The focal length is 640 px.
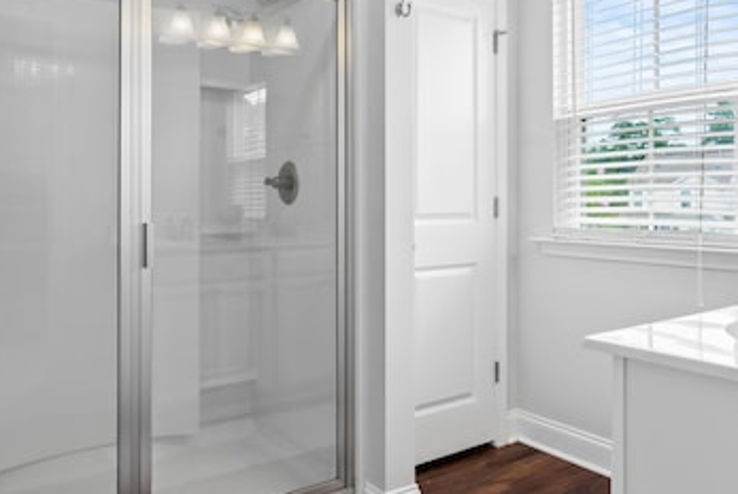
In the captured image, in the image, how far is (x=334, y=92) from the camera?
237cm

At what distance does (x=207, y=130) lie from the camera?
2125mm

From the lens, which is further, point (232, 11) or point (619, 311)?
point (619, 311)

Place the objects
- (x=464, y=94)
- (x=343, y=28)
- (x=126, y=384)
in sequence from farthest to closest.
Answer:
(x=464, y=94) → (x=343, y=28) → (x=126, y=384)

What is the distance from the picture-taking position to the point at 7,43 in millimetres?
1953

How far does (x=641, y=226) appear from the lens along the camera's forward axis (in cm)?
268

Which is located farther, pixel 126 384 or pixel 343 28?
pixel 343 28

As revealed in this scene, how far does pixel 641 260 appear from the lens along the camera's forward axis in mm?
2653

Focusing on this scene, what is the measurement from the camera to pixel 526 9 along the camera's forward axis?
10.1ft

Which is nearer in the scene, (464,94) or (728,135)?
(728,135)

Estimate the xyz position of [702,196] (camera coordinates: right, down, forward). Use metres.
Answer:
(1.29, -0.20, 2.47)

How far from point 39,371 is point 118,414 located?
354 mm

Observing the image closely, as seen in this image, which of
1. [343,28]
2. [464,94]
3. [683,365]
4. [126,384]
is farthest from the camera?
[464,94]

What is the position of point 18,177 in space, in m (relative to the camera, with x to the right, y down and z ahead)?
(-1.09, -0.22, 1.97)

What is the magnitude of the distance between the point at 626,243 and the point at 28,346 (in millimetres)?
2298

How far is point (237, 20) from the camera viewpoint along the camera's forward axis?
2.17m

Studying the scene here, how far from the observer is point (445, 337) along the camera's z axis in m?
2.99

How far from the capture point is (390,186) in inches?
90.6

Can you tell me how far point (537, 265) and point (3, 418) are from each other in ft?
7.51

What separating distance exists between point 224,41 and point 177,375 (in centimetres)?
114

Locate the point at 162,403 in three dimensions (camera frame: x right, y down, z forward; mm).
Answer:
(-673, 506, 2106)

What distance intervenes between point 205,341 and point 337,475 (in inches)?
27.7

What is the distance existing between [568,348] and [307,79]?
5.59 feet
